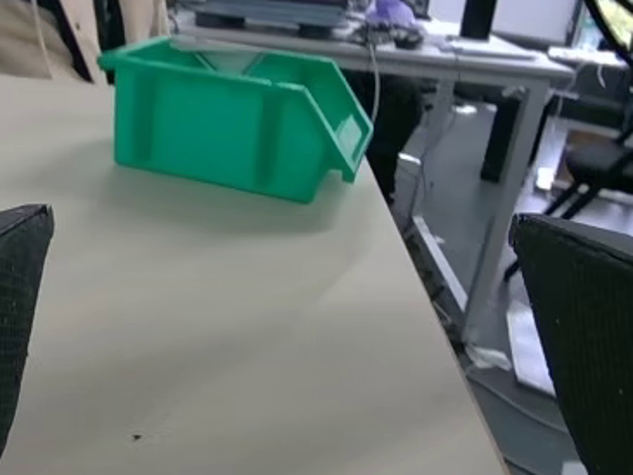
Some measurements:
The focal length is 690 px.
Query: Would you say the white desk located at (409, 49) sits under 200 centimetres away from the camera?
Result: yes
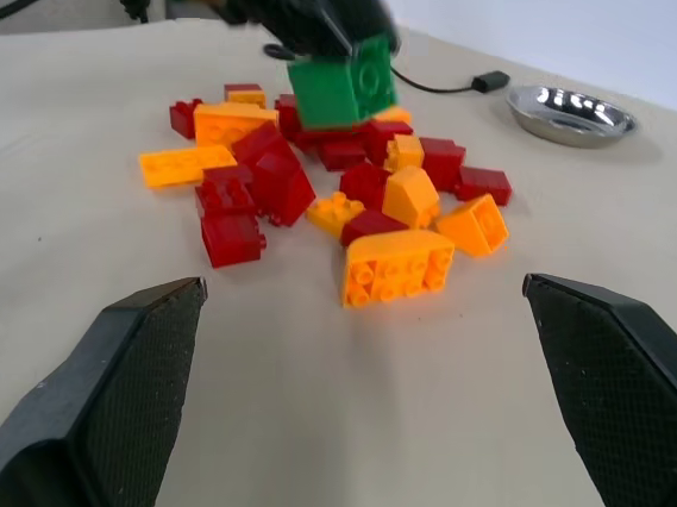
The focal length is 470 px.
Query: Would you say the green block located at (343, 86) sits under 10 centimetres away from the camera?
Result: no
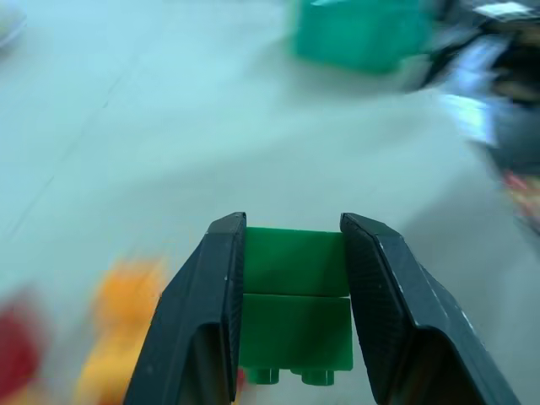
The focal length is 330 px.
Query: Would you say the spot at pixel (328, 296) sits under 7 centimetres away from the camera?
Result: no
